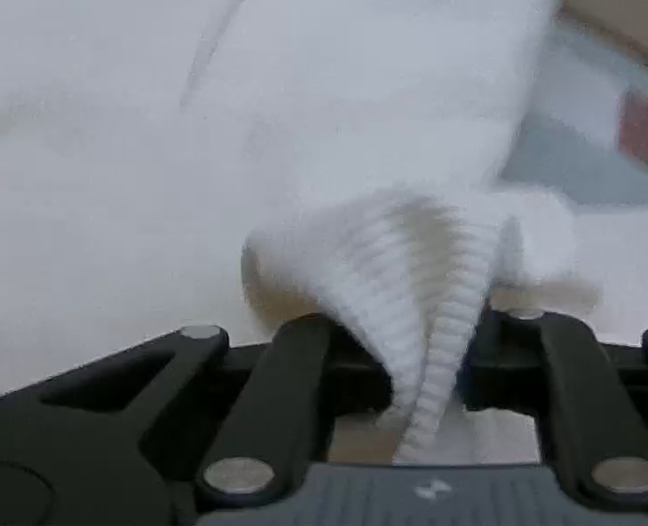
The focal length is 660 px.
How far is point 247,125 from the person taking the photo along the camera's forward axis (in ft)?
0.76

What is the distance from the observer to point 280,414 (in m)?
0.08

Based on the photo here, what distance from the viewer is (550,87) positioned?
0.40 meters

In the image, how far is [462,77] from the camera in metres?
0.28

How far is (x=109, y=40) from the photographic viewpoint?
23.9cm

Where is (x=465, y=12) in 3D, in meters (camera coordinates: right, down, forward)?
(0.065, -0.116, 0.292)

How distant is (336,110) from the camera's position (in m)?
0.24

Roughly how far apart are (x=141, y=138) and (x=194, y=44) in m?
0.05

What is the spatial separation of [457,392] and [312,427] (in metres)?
0.03

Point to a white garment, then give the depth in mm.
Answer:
(171, 79), 234 mm

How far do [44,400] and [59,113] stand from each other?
0.16 m

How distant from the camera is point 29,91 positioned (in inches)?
8.58

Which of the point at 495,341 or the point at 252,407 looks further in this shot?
the point at 495,341

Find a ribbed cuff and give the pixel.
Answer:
(421, 281)

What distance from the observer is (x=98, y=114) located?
21.9 cm

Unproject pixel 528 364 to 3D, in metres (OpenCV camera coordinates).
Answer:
(0.030, 0.016, 0.096)

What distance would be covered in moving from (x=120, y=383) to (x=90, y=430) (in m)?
0.01

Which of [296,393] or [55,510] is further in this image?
[296,393]
